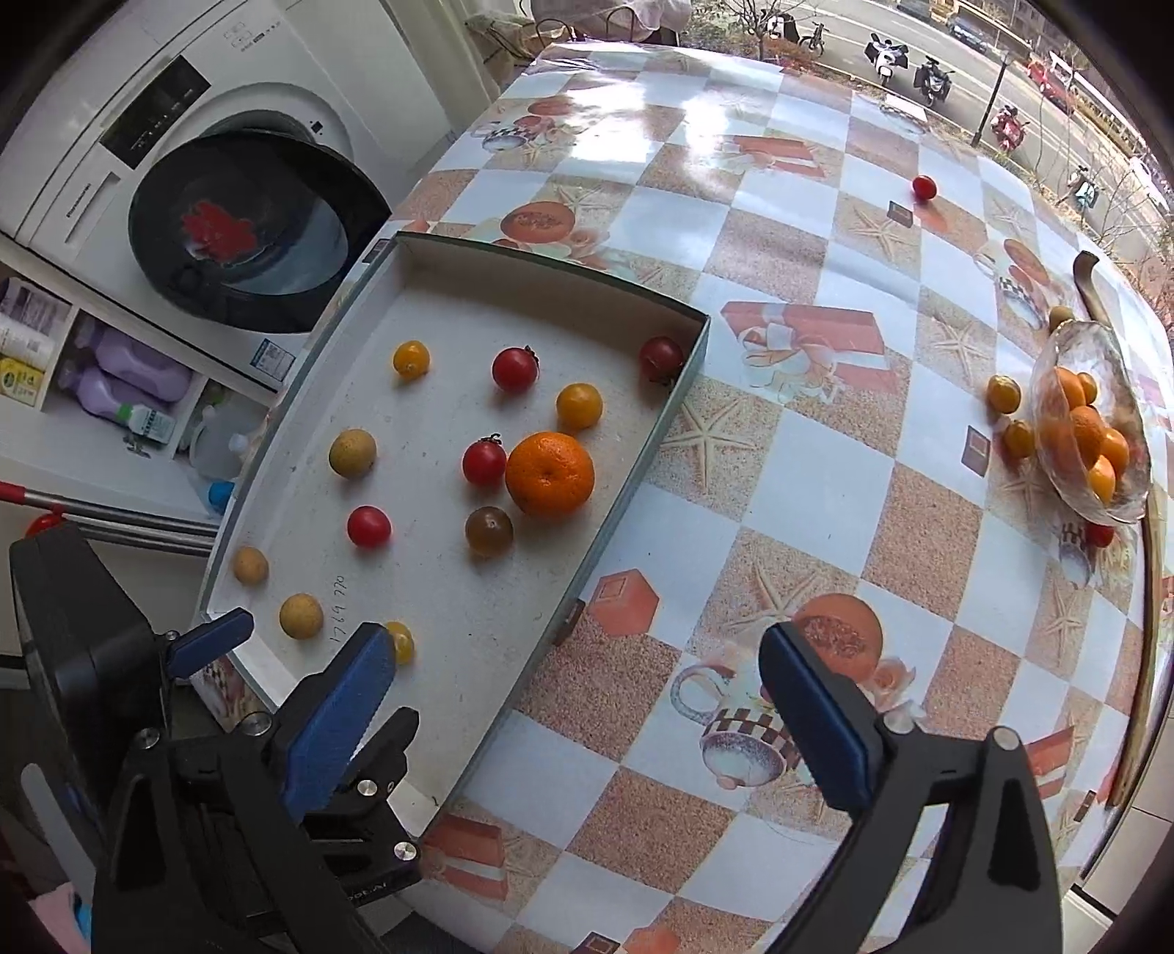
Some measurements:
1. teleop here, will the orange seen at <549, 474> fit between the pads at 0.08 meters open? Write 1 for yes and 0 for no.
1
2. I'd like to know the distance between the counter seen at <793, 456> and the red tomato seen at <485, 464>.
~0.149 meters
